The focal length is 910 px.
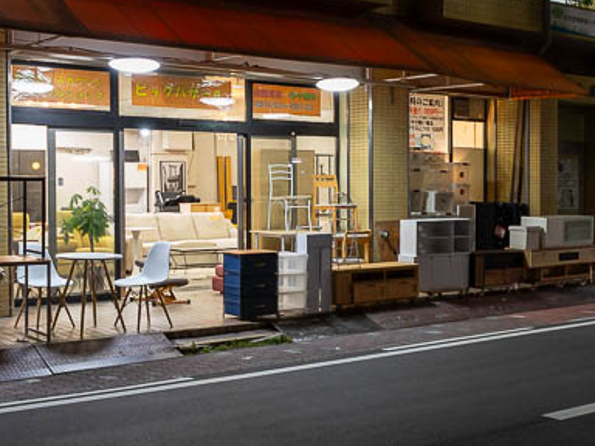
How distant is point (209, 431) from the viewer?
721cm

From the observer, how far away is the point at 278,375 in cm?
944

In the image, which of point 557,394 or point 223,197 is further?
point 223,197

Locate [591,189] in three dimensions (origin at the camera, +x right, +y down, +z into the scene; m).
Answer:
(6.89, -0.78, 20.72)

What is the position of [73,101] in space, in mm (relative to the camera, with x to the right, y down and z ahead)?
(-3392, -1860, 14320)

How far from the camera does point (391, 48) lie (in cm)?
1457

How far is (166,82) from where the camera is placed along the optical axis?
1524cm

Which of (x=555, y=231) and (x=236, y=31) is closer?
(x=236, y=31)

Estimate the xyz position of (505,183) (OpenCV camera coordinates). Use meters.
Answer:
(4.41, -0.84, 18.87)

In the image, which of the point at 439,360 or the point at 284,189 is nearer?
the point at 439,360

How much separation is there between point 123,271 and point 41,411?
724 centimetres

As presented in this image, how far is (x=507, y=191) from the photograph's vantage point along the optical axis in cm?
1889

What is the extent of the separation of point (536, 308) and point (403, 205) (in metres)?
3.51

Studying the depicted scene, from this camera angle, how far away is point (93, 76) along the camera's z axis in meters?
14.5

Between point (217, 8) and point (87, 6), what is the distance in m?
2.21

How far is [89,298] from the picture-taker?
48.2 feet

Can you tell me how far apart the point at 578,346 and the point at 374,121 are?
7009mm

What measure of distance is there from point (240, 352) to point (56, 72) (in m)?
5.71

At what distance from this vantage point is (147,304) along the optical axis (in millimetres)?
12537

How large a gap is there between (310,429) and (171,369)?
3195mm

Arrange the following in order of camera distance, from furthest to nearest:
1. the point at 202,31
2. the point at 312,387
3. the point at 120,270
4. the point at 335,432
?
the point at 120,270
the point at 202,31
the point at 312,387
the point at 335,432

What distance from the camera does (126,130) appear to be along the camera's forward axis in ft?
48.6

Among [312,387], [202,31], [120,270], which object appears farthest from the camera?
[120,270]
